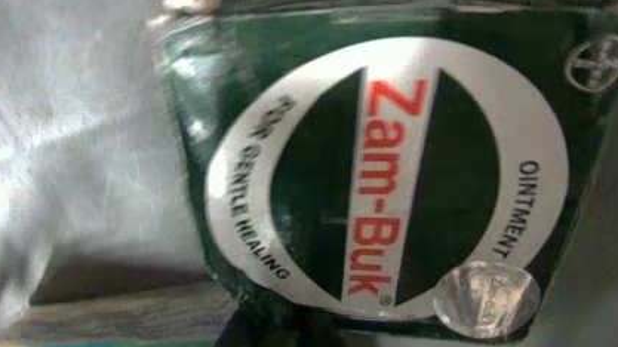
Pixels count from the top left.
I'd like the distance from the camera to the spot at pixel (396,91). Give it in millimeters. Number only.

66

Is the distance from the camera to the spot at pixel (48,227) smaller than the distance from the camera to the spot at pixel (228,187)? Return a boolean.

False

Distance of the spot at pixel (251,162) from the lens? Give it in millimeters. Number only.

72

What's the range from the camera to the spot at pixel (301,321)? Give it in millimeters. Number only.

86

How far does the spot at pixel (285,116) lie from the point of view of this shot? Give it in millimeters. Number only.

69

